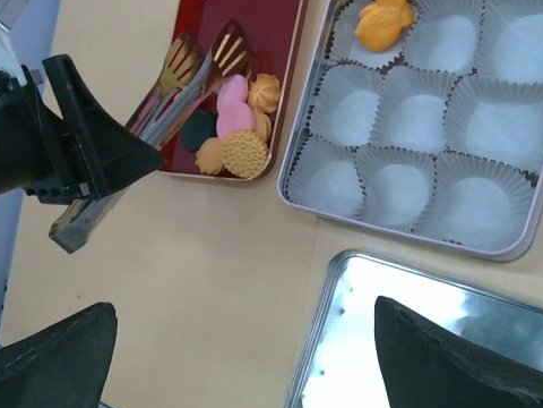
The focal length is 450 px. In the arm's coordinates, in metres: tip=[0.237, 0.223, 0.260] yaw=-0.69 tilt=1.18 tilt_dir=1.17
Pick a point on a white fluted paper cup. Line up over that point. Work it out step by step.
White fluted paper cup: at (499, 120)
Where the gripper would land: (430, 331)
Offset right in the image ≈ 0.065 m
Offset up in the image ≈ 0.146 m
Image right, in the arm's axes = (cos(yaw), sin(yaw)) = (cos(-0.69), sin(-0.69)) = (0.771, -0.637)
Image up, in the arm's axes = (-sin(yaw), cos(yaw)) = (0.637, 0.771)
Move = offset right · image right + offset up · image up = 0.065 · (0.771, -0.637) + 0.146 · (0.637, 0.771) = (0.143, 0.071) m
Target = tip + move = (0.237, 0.223) + (0.143, 0.071) = (0.380, 0.294) m
Length of the move = √(0.143² + 0.071²) = 0.160 m
Lined up before the move (within 0.02 m)? 0.160 ≥ 0.02, so no
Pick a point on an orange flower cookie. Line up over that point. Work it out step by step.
Orange flower cookie: at (384, 18)
Where the gripper would land: (430, 331)
Offset right in the image ≈ 0.001 m
Offset up in the image ≈ 0.236 m
Image right, in the arm's axes = (cos(yaw), sin(yaw)) = (cos(-0.69), sin(-0.69)) = (0.771, -0.637)
Image up, in the arm's axes = (-sin(yaw), cos(yaw)) = (0.637, 0.771)
Move = offset right · image right + offset up · image up = 0.001 · (0.771, -0.637) + 0.236 · (0.637, 0.771) = (0.151, 0.181) m
Target = tip + move = (0.237, 0.223) + (0.151, 0.181) = (0.388, 0.404) m
Length of the move = √(0.151² + 0.181²) = 0.236 m
Lined up before the move (within 0.02 m)? 0.236 ≥ 0.02, so no
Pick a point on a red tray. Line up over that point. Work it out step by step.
Red tray: at (268, 6)
Where the gripper would land: (430, 331)
Offset right in the image ≈ -0.125 m
Offset up in the image ≈ 0.330 m
Image right, in the arm's axes = (cos(yaw), sin(yaw)) = (cos(-0.69), sin(-0.69)) = (0.771, -0.637)
Image up, in the arm's axes = (-sin(yaw), cos(yaw)) = (0.637, 0.771)
Move = offset right · image right + offset up · image up = -0.125 · (0.771, -0.637) + 0.330 · (0.637, 0.771) = (0.114, 0.334) m
Target = tip + move = (0.237, 0.223) + (0.114, 0.334) = (0.351, 0.557) m
Length of the move = √(0.114² + 0.334²) = 0.353 m
Lined up before the move (within 0.02 m)? 0.353 ≥ 0.02, so no
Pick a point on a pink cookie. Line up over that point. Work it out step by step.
Pink cookie: at (235, 91)
Where the gripper would land: (430, 331)
Offset right in the image ≈ -0.154 m
Offset up in the image ≈ 0.236 m
Image right, in the arm's axes = (cos(yaw), sin(yaw)) = (cos(-0.69), sin(-0.69)) = (0.771, -0.637)
Image up, in the arm's axes = (-sin(yaw), cos(yaw)) = (0.637, 0.771)
Move = offset right · image right + offset up · image up = -0.154 · (0.771, -0.637) + 0.236 · (0.637, 0.771) = (0.032, 0.280) m
Target = tip + move = (0.237, 0.223) + (0.032, 0.280) = (0.269, 0.503) m
Length of the move = √(0.032² + 0.280²) = 0.282 m
Lined up before the move (within 0.02 m)? 0.282 ≥ 0.02, so no
